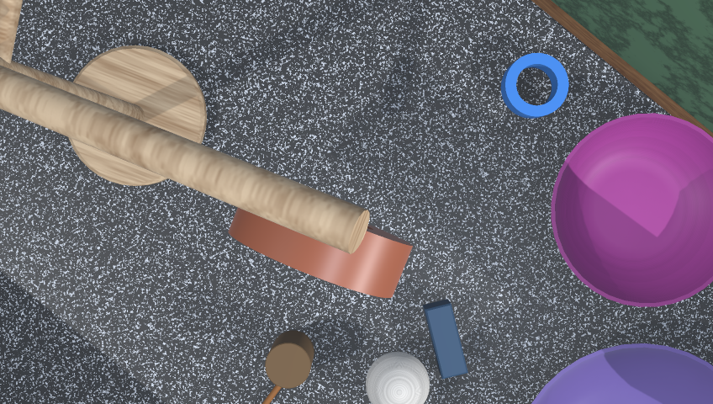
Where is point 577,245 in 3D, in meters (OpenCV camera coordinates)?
(0.172, 0.034, 0.620)

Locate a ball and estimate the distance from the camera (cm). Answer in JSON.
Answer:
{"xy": [397, 380], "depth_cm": 58.9}

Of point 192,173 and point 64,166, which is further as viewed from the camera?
point 64,166

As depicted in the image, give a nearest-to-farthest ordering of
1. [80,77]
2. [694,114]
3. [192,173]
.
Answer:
1. [192,173]
2. [80,77]
3. [694,114]

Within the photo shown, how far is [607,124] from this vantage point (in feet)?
1.958

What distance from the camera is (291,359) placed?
58.5 centimetres

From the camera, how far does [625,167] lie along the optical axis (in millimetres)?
629

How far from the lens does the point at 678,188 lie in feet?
2.065

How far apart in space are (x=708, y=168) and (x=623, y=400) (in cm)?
19.4

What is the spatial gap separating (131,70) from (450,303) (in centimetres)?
30.6

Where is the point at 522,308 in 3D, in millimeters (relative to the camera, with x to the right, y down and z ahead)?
(133, 85, 636)

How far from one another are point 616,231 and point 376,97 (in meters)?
0.218

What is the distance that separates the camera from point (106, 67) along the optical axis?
617 millimetres

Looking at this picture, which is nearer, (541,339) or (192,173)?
(192,173)

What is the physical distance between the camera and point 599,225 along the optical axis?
630 millimetres

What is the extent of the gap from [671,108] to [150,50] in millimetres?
1170

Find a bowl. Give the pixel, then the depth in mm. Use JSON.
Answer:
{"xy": [638, 209], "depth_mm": 630}

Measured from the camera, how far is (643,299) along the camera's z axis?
1.982 feet

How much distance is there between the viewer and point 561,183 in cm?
60.4
